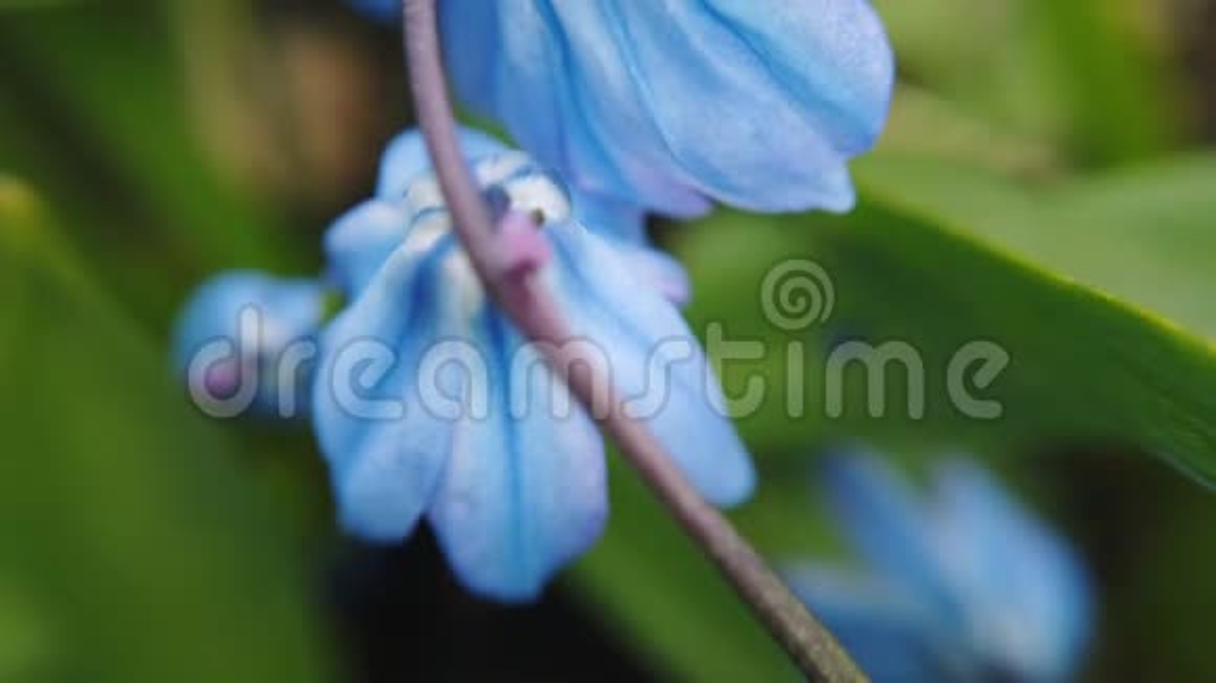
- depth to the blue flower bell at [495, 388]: 5.4 inches
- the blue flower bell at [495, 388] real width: 0.6 inches
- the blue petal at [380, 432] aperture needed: 0.2 inches
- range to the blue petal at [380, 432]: 5.3 inches
